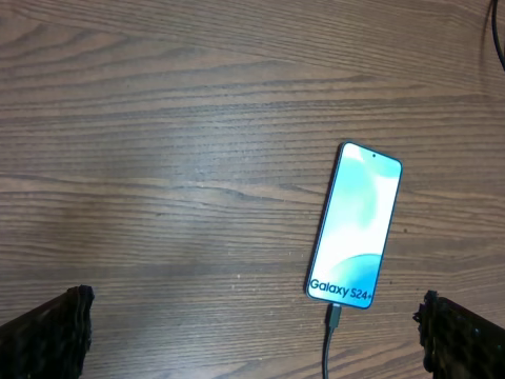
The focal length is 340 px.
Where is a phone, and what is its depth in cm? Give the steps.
Pixel: (354, 227)
Opposite edges: (337, 303), (371, 150)
Size in the image = sqrt((371 - 337)^2 + (303 - 150)^2) = 157 px
Physical size ≈ 15.6 cm
Distance from the camera = focal length * physical size / size in the image = 340 * 15.6 / 157 = 33.8 cm
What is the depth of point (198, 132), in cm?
30.3
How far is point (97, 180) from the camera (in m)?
0.276
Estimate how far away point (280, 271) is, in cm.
32.3
